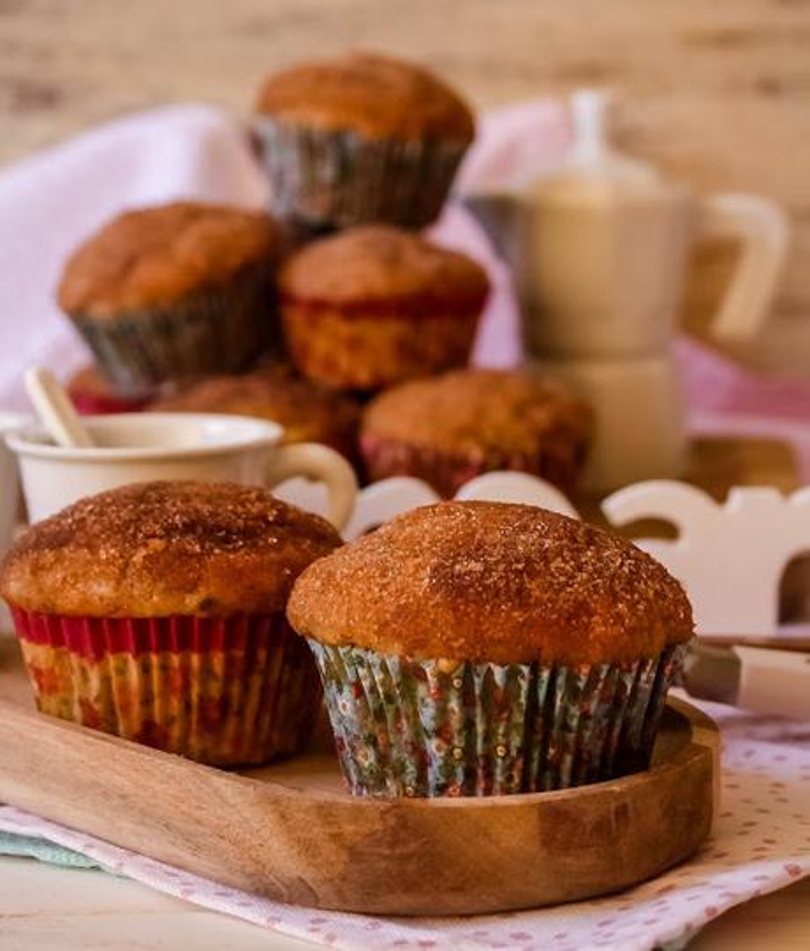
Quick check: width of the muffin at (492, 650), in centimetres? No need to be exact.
8 centimetres
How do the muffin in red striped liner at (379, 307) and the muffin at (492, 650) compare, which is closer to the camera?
The muffin
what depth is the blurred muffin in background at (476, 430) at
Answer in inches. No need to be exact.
35 inches
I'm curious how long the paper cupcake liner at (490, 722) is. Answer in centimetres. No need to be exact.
7 centimetres
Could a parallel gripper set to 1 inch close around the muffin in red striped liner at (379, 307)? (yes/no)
No
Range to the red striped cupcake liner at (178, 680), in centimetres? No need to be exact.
65 centimetres
